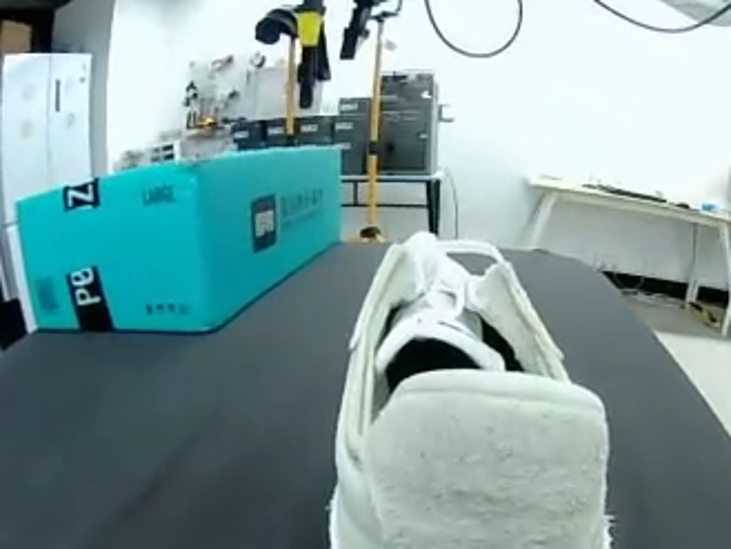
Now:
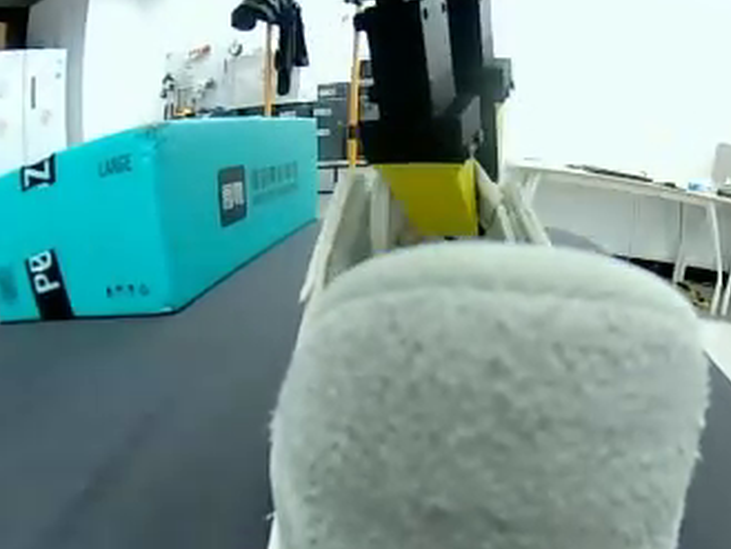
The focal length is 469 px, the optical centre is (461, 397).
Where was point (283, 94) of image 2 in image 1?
[305, 107]
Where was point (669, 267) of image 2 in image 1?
[683, 288]
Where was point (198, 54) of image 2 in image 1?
[222, 64]
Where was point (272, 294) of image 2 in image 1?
[299, 314]
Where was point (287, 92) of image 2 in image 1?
[309, 105]
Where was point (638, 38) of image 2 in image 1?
[655, 58]
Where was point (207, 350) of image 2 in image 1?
[246, 369]
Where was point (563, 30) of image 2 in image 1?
[581, 49]
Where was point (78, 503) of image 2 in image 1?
[139, 500]
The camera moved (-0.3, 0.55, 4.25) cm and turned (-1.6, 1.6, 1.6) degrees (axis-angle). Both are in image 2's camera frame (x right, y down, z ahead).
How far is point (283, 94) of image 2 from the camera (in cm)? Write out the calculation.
In image 1: (305, 107)
Lens distortion: too large to triangulate
Estimated depth ≈ 211.4 cm
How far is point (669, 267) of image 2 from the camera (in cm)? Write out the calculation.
In image 1: (683, 288)
Lens distortion: too large to triangulate
Estimated depth ≈ 327.6 cm
